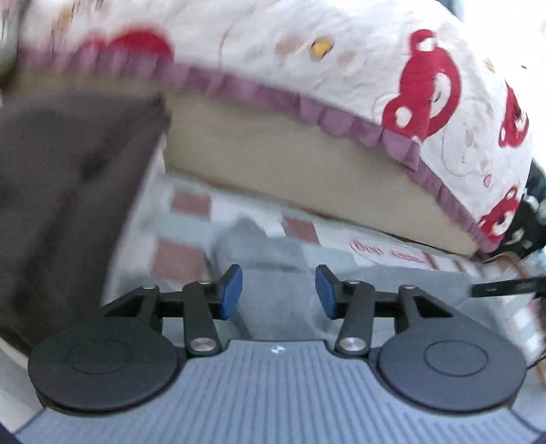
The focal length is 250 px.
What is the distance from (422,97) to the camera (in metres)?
0.373

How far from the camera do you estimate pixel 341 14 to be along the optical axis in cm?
31.6

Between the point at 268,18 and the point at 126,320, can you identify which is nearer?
the point at 126,320

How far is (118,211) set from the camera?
0.180 metres

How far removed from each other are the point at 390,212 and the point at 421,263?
0.158 m

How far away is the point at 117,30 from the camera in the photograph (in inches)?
10.94

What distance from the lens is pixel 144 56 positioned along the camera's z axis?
1.043 feet

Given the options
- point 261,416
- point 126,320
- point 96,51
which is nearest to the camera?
point 261,416

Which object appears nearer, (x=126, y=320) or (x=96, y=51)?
(x=126, y=320)

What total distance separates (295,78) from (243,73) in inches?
3.26

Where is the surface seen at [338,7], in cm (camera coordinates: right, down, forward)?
(10.4, -34.4, 31.1)

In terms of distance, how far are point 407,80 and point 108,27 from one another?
0.533 m

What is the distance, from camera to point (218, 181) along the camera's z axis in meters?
0.463

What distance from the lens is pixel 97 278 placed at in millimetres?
136

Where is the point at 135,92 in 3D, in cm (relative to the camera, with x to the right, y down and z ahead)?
(-24.3, -20.7, 35.3)

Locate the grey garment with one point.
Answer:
(270, 260)

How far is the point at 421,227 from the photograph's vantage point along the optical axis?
0.523 m

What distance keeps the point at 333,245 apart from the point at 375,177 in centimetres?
15.4
